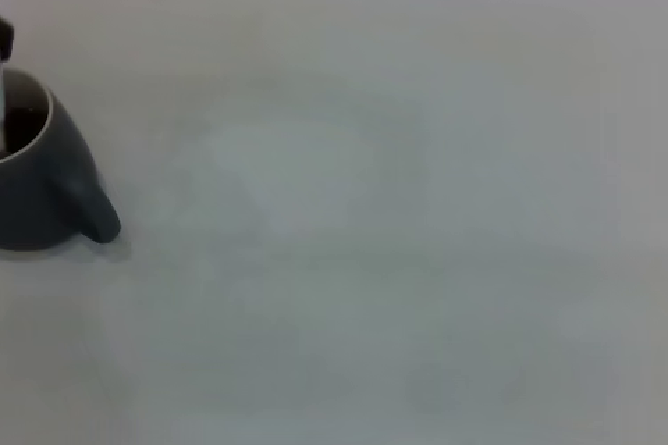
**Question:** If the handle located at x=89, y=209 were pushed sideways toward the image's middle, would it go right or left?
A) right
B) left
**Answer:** A

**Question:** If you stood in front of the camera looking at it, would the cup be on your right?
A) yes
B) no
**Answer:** A

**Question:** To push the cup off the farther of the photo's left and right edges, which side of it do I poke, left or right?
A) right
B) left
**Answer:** B

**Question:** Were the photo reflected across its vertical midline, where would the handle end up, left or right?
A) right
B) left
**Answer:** A

